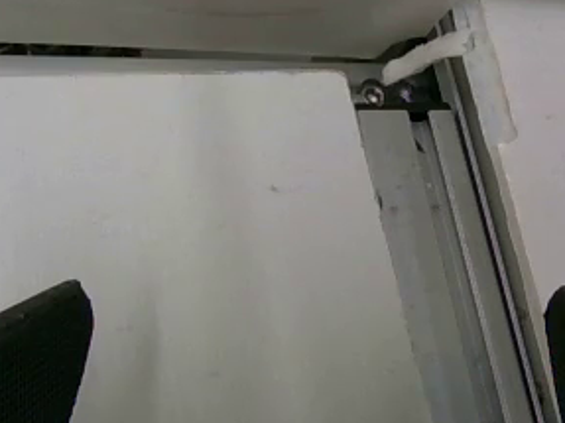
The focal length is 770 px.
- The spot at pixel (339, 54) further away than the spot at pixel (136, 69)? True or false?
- true
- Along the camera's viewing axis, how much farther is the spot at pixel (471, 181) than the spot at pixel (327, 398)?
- 5.5 cm
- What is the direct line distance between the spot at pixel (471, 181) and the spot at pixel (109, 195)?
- 12.4 cm
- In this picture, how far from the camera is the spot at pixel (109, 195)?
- 22.1 cm
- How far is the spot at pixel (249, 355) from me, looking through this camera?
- 21.3 cm
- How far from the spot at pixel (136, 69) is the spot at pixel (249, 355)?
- 10.8 cm
